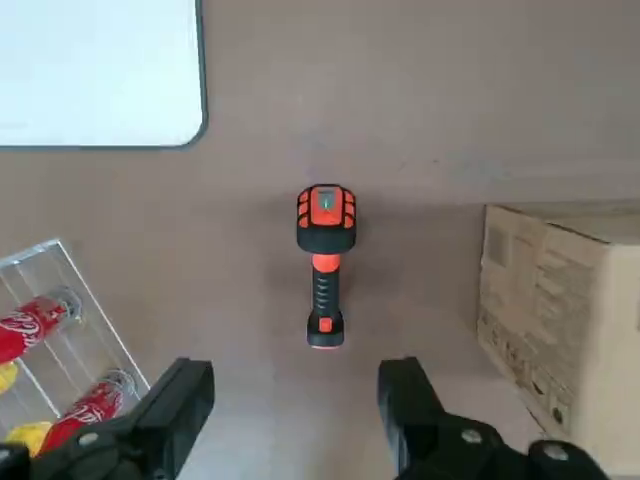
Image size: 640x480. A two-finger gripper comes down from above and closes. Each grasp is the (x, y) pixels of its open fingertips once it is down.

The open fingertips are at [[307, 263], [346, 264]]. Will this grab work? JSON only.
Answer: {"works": true}

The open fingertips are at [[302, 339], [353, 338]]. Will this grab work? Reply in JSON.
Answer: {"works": false, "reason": "off_balance"}

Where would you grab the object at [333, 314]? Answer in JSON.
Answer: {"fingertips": [[305, 269], [347, 270]]}

